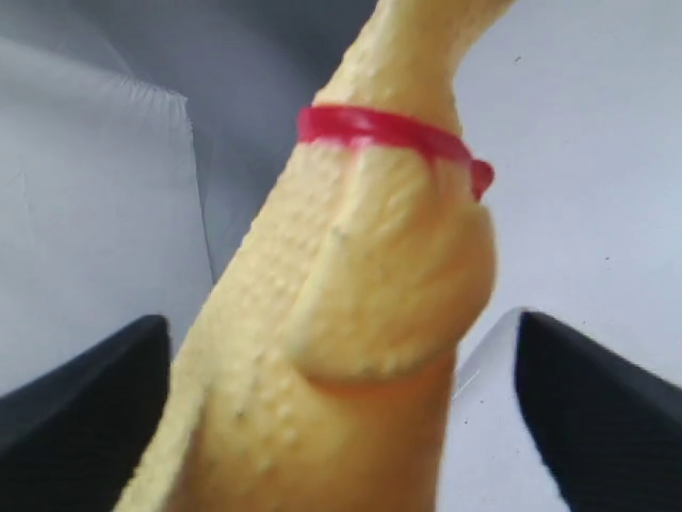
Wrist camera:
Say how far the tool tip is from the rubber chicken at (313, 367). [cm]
2.3 centimeters

